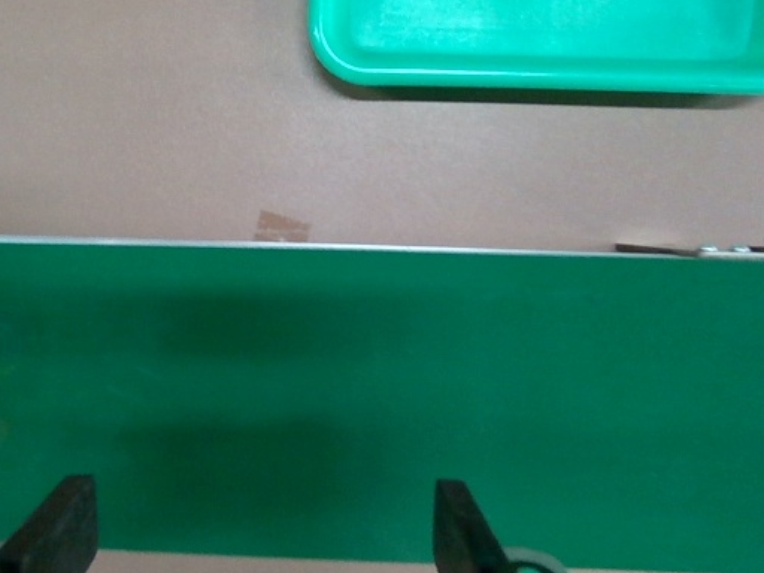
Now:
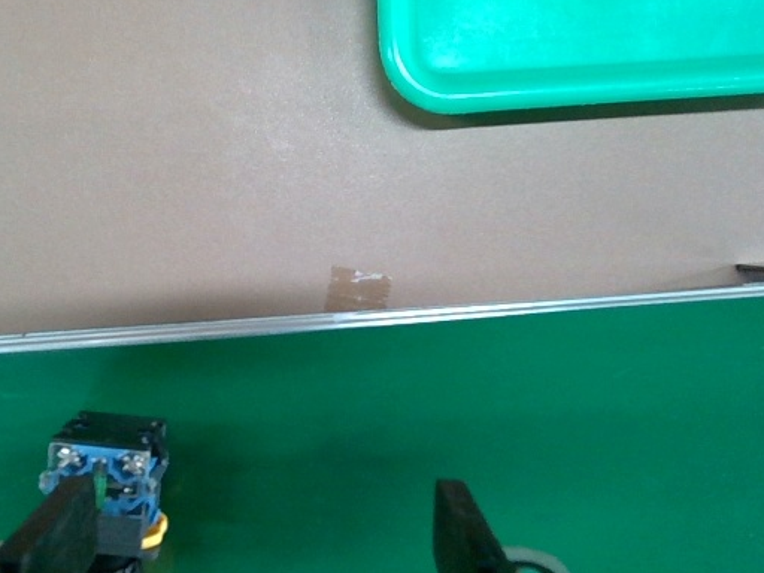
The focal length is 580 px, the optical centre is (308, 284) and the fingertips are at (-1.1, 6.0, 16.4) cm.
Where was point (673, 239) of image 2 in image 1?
[562, 215]
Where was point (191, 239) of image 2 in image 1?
[143, 174]
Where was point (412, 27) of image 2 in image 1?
[343, 9]
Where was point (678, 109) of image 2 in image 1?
[575, 101]
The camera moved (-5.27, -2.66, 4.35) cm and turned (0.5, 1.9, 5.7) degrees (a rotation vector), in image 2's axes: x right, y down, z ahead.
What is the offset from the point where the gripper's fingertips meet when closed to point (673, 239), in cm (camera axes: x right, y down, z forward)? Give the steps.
Match in image 1: (562, 215)
Lens distortion: small
With the camera's turn undone = (562, 215) rotated by (-0.5, -1.9, -5.7) degrees = (531, 197)
Shift in x = 531 - 673 = -142 px
Pixels from centre = 531 - 308 = 223 px
Depth = (focal length × move right - pixels from centre × move ahead) / shift = (580 × (-5.27) - 223 × 4.35) / (-142) = (-3056.6 - 970.05) / (-142) = -4026.65 / (-142) = 28.4 cm
Right of the camera ≈ 18.1 cm
Down from the camera ≈ -2.2 cm
From the fingertips = (right, down, depth) - fingertips = (18.1, -2.2, 28.4) - (-1.1, 6.0, 16.4) = (19.2, -8.2, 12.0) cm
Would the fingertips close on that exact spot? no
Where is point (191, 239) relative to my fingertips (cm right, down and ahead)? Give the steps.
Match in image 1: (143, 174)
Lens distortion: small
With the camera's turn undone = (143, 174) rotated by (-0.5, -1.9, -5.7) degrees = (112, 196)
Shift in x = 112 - 191 = -79 px
Pixels from centre = 112 - 308 = -196 px
Depth = (focal length × move right - pixels from centre × move ahead) / shift = (580 × (-5.27) - (-196) × 4.35) / (-79) = (-3056.6 - (-852.6)) / (-79) = -2204 / (-79) = 27.9 cm
Right of the camera = (x - centre x) × depth / focal length = (191 - 308) × 27.9 / 580 = -5.6 cm
Down from the camera = (y - centre y) × depth / focal length = (239 - 284) × 27.9 / 580 = -2.2 cm
From the fingertips = (right, down, depth) - fingertips = (-5.6, -2.2, 27.9) - (-1.1, 6.0, 16.4) = (-4.5, -8.2, 11.5) cm
Would the fingertips close on that exact spot? no
